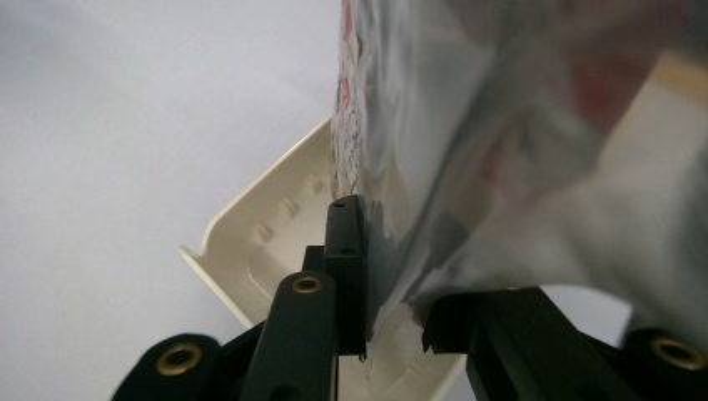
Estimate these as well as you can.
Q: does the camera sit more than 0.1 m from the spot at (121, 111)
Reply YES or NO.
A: YES
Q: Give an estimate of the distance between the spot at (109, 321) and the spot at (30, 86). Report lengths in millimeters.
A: approx 225 mm
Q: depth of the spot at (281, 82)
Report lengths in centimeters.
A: Close to 31.7 cm.
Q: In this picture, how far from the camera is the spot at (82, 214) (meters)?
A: Approximately 0.262 m.
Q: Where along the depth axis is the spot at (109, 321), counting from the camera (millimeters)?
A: About 232 mm.
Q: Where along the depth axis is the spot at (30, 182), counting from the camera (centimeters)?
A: Roughly 27.2 cm from the viewpoint.
